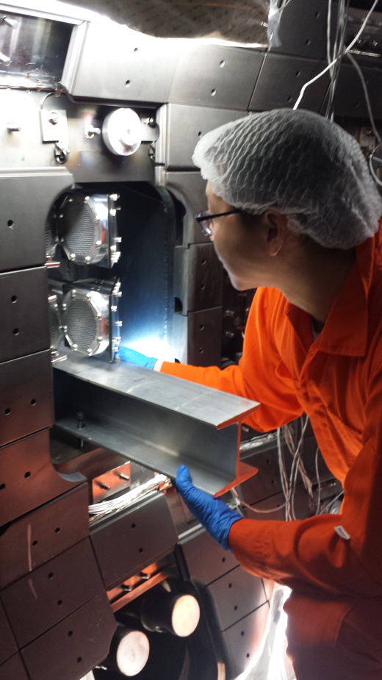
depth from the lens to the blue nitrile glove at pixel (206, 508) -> ~1.52 meters.
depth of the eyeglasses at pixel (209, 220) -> ~1.45 meters.
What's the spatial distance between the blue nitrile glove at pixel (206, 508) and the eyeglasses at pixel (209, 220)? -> ~0.50 meters.
